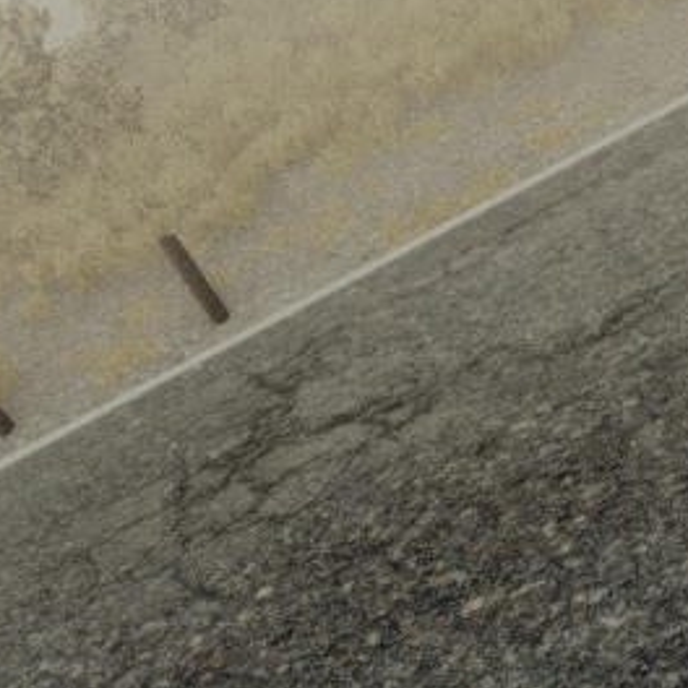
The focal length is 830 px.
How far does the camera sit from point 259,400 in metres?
7.37

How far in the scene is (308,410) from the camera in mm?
6975

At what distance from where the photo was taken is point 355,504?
234 inches

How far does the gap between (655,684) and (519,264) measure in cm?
405

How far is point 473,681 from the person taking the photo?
4536 mm

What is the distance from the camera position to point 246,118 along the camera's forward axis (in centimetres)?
1195

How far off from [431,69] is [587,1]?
6.65 feet

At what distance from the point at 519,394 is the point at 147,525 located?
122 inches

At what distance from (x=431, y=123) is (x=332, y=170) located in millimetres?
1258

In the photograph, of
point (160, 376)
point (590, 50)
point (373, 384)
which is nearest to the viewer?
point (373, 384)

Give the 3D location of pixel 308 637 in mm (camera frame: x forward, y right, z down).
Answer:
(5250, -223, 1905)

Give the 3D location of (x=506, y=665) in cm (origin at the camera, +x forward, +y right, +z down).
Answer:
(452, 94, 187)

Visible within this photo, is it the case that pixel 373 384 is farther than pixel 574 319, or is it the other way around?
pixel 373 384

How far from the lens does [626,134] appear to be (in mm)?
8162

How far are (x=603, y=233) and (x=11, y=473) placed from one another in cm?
574

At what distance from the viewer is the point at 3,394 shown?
949 centimetres

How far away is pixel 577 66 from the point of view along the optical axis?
981 cm

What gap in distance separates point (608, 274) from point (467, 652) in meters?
3.40

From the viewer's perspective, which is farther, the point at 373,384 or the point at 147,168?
the point at 147,168

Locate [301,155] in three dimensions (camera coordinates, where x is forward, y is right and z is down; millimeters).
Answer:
(10925, -420, -2178)

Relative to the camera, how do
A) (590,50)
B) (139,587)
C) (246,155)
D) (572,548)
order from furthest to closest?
(246,155) → (590,50) → (139,587) → (572,548)

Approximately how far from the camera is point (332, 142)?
10767 millimetres
